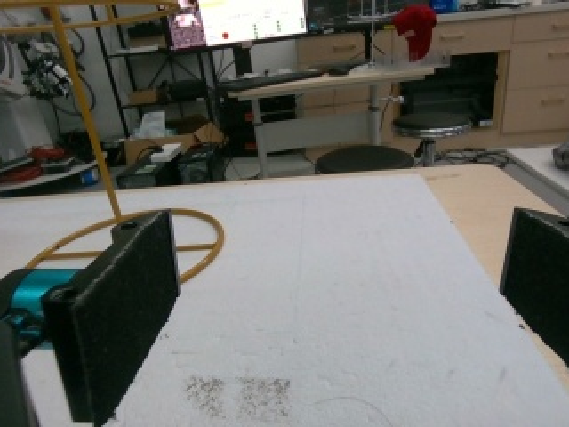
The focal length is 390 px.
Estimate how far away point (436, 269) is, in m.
0.26
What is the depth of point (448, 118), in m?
1.62
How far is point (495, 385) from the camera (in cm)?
17.1
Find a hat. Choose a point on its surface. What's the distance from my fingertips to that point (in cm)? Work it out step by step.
Where the fingertips would meet: at (329, 235), depth ≈ 11.2 cm
Hat: at (415, 22), depth ≈ 143.1 cm
Forward = object depth - fingertip depth = 143.1 - 11.2 = 131.9 cm
Right of the fingertips ≈ 42.5 cm
Down from the fingertips ≈ -71.5 cm
Total distance = sqrt(forward^2 + right^2 + down^2) = sqrt(131.9^2 + 42.5^2 + (-71.5)^2) = 155.9 cm
